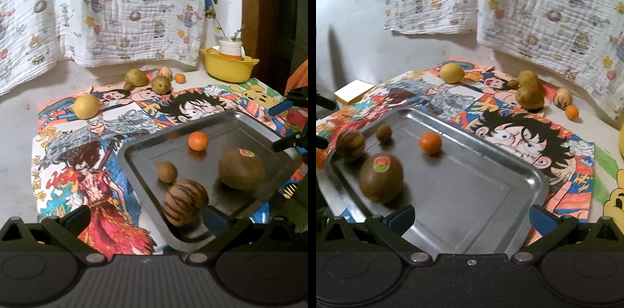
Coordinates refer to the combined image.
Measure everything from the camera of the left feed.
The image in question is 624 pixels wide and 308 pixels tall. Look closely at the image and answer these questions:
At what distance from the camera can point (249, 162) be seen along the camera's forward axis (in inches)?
7.79

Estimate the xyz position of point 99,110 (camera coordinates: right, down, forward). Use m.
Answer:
(-0.130, -0.106, 0.399)

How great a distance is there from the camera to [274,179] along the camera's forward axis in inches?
8.89

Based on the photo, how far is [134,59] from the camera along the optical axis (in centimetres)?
46.2

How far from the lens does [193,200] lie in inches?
6.67

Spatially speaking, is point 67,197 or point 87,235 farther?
point 67,197

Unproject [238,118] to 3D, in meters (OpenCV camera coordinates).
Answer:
(0.195, -0.083, 0.366)

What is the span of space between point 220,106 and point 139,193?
0.322 metres

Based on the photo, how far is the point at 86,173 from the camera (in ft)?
0.817

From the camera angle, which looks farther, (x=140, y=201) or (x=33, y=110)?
(x=33, y=110)

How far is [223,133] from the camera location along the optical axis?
1.072ft

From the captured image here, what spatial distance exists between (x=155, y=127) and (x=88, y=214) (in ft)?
0.813

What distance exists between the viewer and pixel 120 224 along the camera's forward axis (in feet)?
0.650

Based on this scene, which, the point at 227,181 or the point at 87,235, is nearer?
the point at 87,235

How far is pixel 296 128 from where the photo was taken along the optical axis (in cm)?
29.4

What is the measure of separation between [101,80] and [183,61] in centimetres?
27.9

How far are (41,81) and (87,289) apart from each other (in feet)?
1.697
